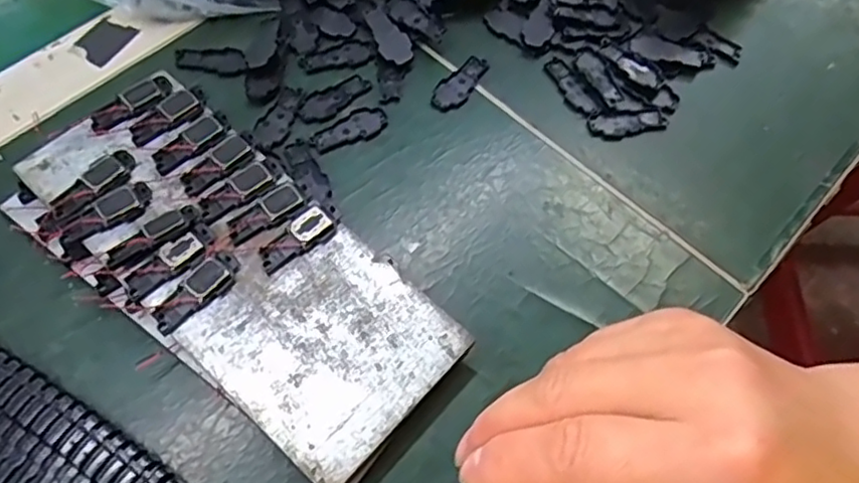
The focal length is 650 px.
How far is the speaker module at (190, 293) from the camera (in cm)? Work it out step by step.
Edge pixels: (156, 319), (237, 259)
Actual size ≈ 4.0 cm
Size in the image = sqrt((237 - 156)^2 + (319 - 259)^2) = 101 px
Distance from the camera = focal length * actual size / size in the image = 650 * 4.0 / 101 = 25.7 cm
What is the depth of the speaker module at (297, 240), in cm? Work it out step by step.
Edge pixels: (262, 265), (331, 214)
Actual size ≈ 3.6 cm
Size in the image = sqrt((331 - 262)^2 + (265 - 214)^2) = 86 px
Distance from the camera = focal length * actual size / size in the image = 650 * 3.6 / 86 = 27.2 cm
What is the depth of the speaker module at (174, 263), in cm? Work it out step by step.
Edge pixels: (126, 292), (212, 232)
Actual size ≈ 4.2 cm
Size in the image = sqrt((212 - 126)^2 + (292 - 232)^2) = 105 px
Distance from the camera = focal length * actual size / size in the image = 650 * 4.2 / 105 = 26.0 cm
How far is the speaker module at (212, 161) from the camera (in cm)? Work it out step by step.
Edge pixels: (185, 191), (246, 140)
Actual size ≈ 3.5 cm
Size in the image = sqrt((246 - 185)^2 + (191 - 140)^2) = 80 px
Distance from the camera = focal length * actual size / size in the image = 650 * 3.5 / 80 = 28.4 cm
